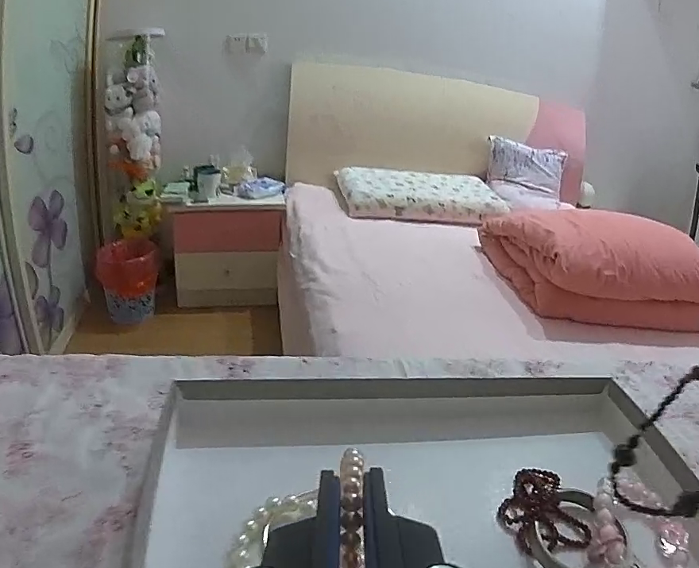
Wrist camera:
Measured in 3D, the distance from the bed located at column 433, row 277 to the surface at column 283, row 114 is 1.16 m.
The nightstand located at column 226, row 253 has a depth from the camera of 1.93 m.
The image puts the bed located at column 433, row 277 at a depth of 1.39 m.
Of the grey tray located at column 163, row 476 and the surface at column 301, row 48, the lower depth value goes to the grey tray located at column 163, row 476.
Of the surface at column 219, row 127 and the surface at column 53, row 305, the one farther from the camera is the surface at column 219, row 127.
